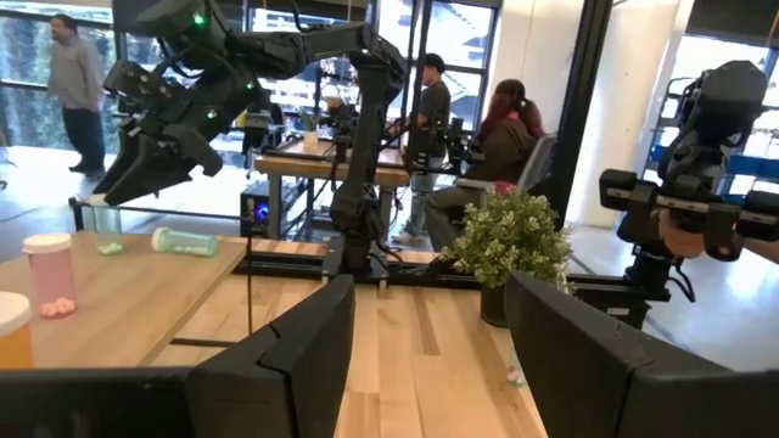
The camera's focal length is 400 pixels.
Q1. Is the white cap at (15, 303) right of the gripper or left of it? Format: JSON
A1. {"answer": "left"}

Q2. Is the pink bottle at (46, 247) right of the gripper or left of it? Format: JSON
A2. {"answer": "left"}

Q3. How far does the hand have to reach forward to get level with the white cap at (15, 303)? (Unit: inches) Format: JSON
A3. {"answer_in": 3.0}

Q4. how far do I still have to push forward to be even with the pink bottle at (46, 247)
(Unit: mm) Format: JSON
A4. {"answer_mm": 166}

